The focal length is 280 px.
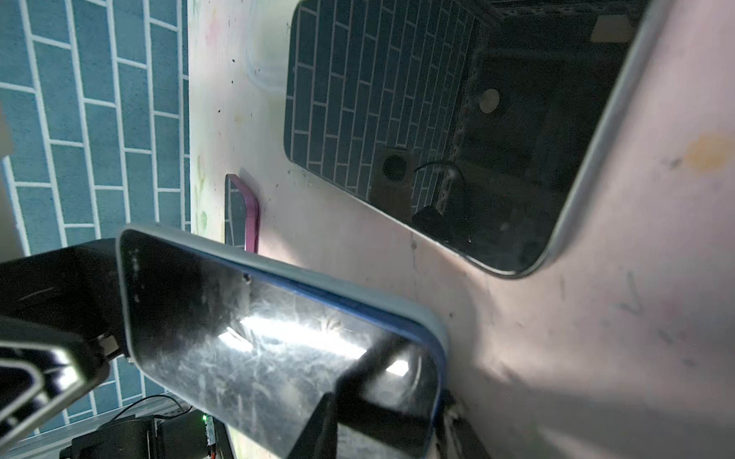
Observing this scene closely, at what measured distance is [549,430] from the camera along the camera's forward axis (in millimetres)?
68

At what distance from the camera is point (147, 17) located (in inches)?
18.46

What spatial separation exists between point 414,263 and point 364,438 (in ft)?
0.180

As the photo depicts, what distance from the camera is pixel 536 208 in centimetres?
6.6

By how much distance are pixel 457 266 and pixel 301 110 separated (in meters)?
0.108

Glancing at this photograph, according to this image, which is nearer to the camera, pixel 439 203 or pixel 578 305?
pixel 578 305

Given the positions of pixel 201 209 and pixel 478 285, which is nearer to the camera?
pixel 478 285

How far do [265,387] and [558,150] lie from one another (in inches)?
4.42

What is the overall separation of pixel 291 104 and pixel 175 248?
8.8 centimetres

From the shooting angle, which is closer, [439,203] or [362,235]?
[439,203]

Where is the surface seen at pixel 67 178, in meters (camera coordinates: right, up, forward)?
(-0.472, 0.074, 0.480)

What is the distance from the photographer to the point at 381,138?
0.109 metres

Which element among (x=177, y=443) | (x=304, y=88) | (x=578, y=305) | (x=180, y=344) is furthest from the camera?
(x=177, y=443)

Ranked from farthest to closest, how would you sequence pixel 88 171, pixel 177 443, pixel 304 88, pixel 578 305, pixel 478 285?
pixel 88 171
pixel 177 443
pixel 304 88
pixel 478 285
pixel 578 305

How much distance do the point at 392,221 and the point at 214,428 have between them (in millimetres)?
442

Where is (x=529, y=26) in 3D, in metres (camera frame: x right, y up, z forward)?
(0.039, 0.045, 0.068)

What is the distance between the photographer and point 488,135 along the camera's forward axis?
0.076 metres

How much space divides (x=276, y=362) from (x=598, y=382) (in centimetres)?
9.1

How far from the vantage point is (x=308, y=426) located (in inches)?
2.96

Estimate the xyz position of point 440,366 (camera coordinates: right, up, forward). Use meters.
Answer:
(0.019, -0.034, 0.072)

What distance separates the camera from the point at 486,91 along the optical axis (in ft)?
0.251

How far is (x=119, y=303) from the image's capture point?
13.1 centimetres

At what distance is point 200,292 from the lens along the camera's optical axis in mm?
106
